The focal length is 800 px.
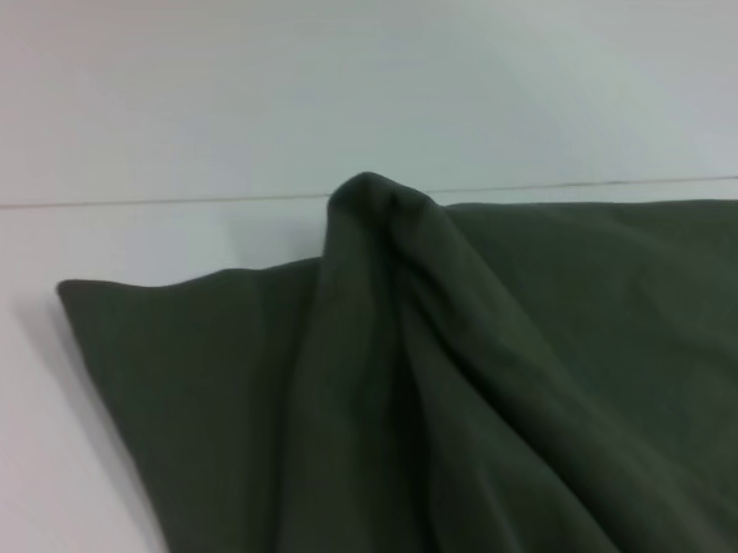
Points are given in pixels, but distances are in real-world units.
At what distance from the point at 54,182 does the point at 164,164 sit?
49 mm

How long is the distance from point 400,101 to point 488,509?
0.28 m

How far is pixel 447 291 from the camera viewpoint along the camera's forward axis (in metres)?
0.27

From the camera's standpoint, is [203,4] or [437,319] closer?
[437,319]

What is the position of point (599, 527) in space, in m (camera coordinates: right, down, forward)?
(0.073, 0.079, 0.252)

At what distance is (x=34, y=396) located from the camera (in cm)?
24.5

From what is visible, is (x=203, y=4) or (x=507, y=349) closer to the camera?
(x=507, y=349)

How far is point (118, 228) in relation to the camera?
31.5cm

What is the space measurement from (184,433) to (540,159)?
0.930 ft

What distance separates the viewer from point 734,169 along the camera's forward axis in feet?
1.67

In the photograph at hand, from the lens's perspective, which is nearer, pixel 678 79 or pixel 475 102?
pixel 475 102

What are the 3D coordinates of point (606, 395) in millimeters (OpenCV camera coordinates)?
(91, 46, 307)

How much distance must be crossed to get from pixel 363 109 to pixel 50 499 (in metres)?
0.28

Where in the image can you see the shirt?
(509, 410)

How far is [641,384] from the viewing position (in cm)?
31.7

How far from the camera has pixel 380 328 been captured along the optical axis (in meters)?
0.28

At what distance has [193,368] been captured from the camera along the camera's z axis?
0.26 meters

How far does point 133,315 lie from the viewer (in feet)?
0.87
